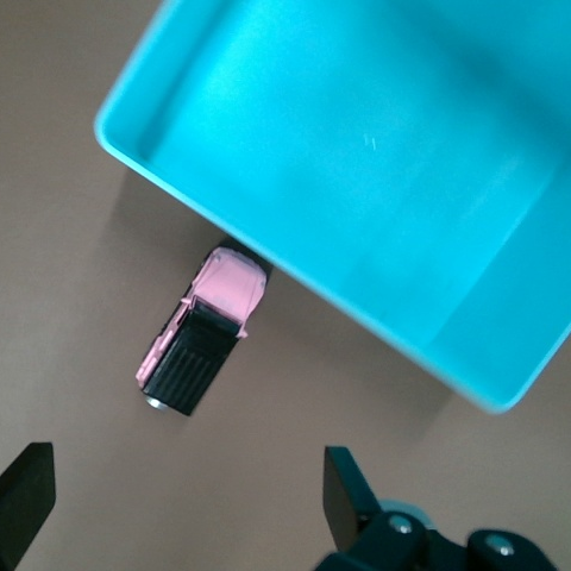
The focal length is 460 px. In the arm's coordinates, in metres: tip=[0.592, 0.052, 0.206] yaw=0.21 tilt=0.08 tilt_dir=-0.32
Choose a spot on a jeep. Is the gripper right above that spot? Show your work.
Jeep: at (199, 334)
Going straight down, the gripper lands at: (189, 332)
Offset right in the picture ~ 0.007 m
Offset up in the picture ~ -0.002 m
Picture right, in the arm's axes = (cos(yaw), sin(yaw)) = (cos(0.21), sin(0.21)) = (0.978, 0.208)
Picture up, in the arm's axes = (-sin(yaw), cos(yaw)) = (-0.208, 0.978)
Move = offset right * picture right + offset up * picture up = 0.007 * (0.978, 0.208) + (-0.002) * (-0.208, 0.978) = (0.007, 0.000) m
Target = tip + move = (0.592, 0.052) + (0.007, 0.000) = (0.599, 0.052) m
Distance to move = sqrt(0.007**2 + 0.000**2) = 0.007 m
Lined up (within 0.02 m)? 0.007 < 0.02, so yes
